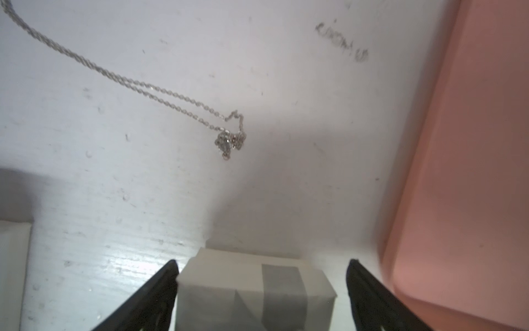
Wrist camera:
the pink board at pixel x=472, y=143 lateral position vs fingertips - right 140 millimeters
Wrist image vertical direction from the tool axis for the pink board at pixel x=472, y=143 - up
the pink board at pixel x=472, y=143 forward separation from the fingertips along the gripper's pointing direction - 56 millimeters
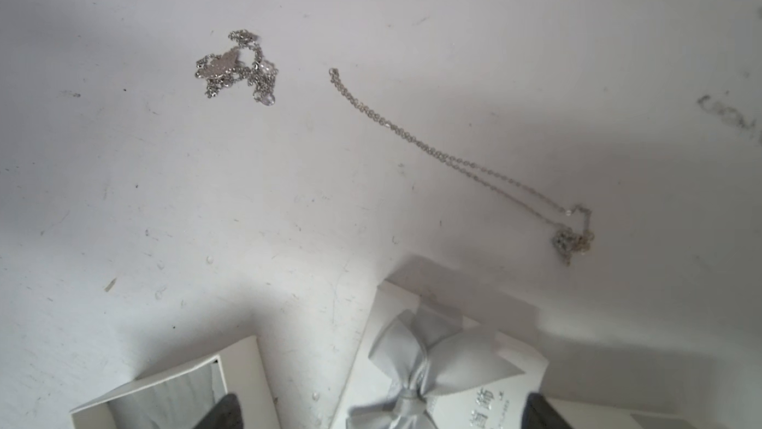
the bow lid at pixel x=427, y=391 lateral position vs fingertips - right 17 millimeters
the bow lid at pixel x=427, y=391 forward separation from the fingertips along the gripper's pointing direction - 37 millimeters
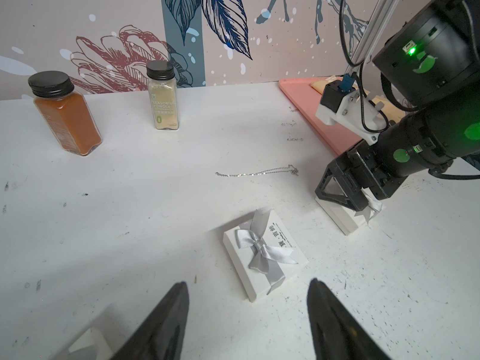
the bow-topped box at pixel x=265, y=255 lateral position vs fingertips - right 19 millimeters
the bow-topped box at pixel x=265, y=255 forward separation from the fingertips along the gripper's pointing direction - 98 millimeters
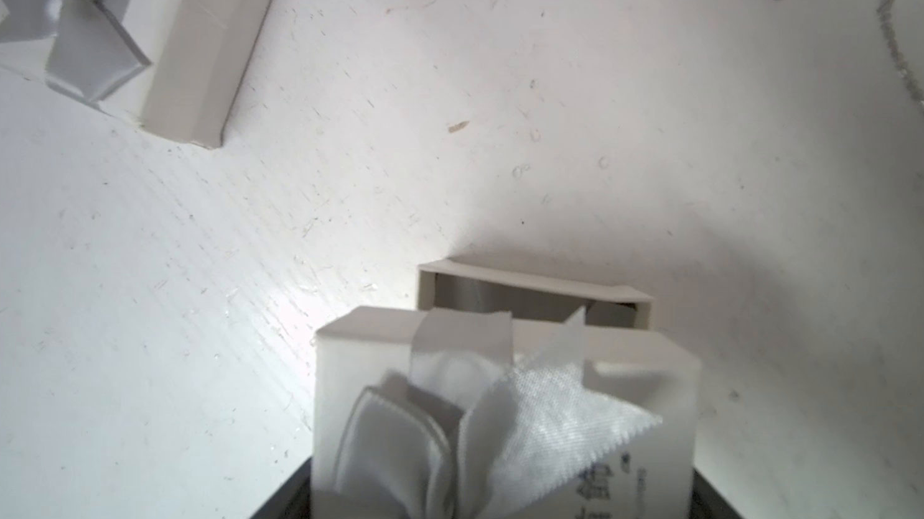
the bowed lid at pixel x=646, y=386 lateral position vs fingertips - right 28 millimeters
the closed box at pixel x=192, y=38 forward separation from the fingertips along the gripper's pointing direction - 91 millimeters
